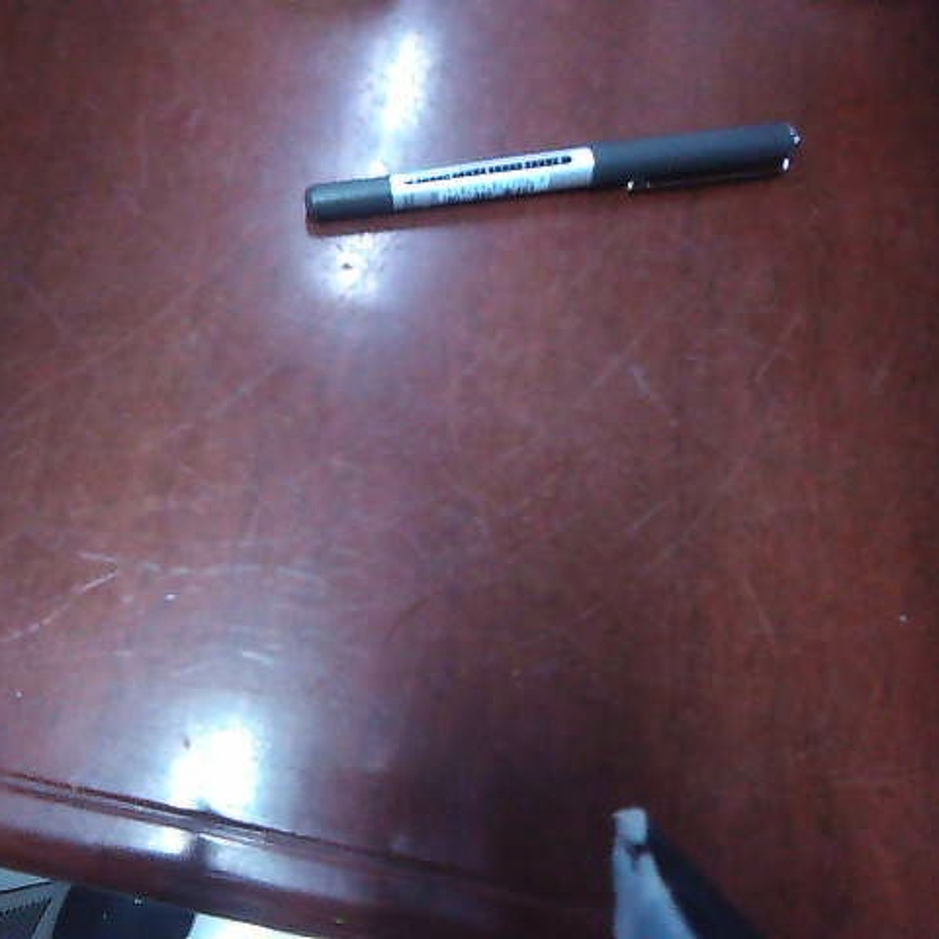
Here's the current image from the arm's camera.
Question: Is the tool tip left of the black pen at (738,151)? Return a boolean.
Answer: True

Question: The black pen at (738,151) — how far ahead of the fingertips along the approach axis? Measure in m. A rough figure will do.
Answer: 0.19

